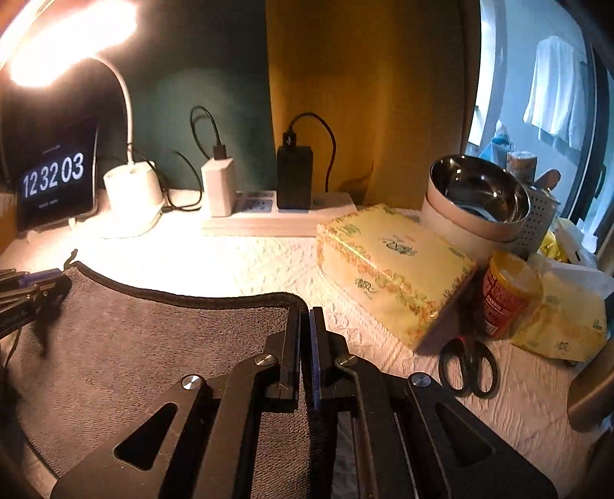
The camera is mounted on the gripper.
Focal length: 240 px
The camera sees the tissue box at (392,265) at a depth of 16 cm.
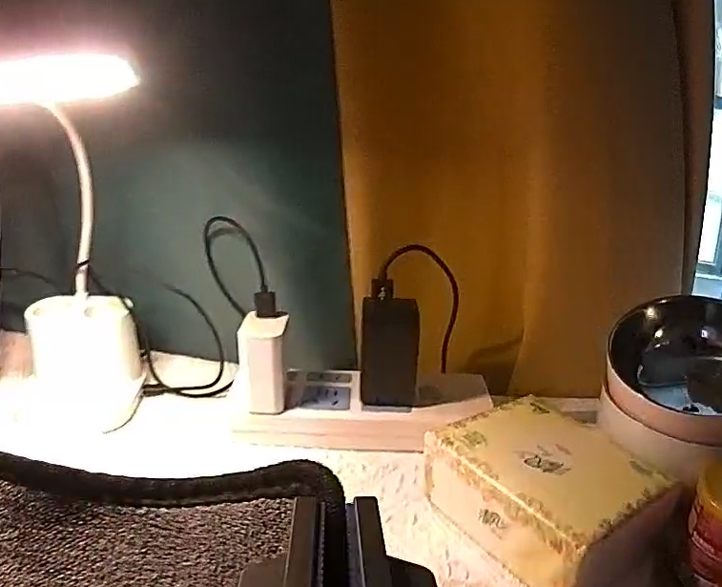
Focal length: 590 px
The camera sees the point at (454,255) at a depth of 42 cm.
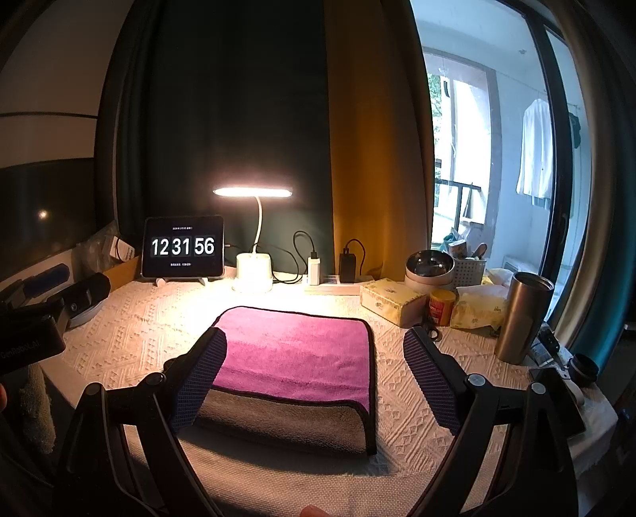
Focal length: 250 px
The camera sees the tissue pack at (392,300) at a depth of 47 cm.
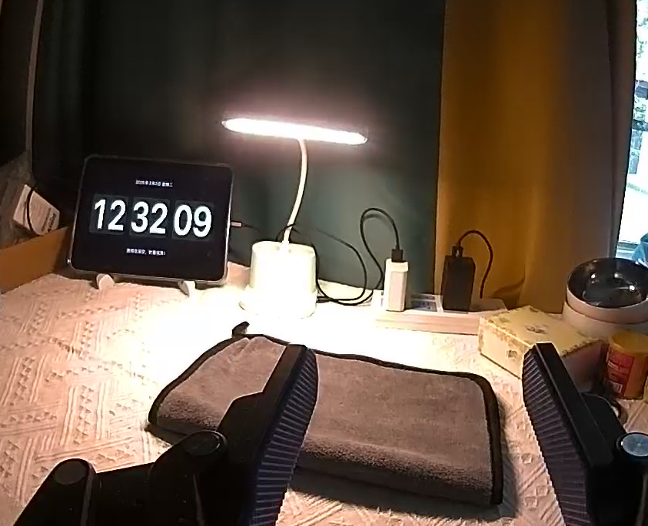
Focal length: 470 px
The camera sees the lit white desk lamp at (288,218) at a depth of 71 cm.
